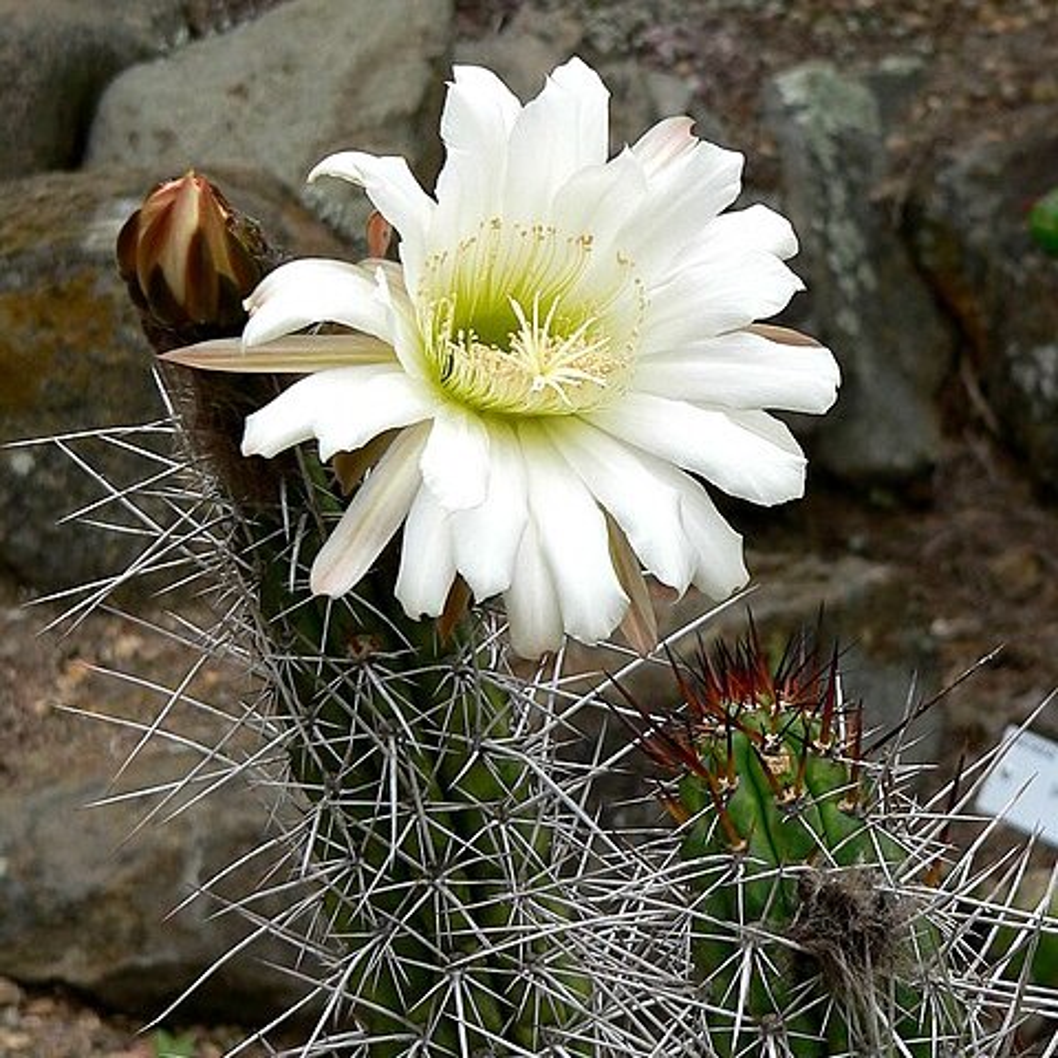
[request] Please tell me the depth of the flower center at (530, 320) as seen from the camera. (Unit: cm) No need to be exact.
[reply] It's roughly 78 centimeters from the lens.
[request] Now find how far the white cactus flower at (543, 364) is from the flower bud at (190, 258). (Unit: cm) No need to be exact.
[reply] roughly 10 centimeters
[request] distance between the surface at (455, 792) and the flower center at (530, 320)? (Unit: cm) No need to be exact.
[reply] That's roughly 16 centimeters.
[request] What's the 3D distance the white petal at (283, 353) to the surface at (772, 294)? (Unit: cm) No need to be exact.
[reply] They're about 13 centimeters apart.
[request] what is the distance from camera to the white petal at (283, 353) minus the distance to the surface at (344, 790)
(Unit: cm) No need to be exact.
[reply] -12 centimeters.
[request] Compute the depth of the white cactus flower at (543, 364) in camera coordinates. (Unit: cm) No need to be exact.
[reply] Estimated at 74 centimeters.
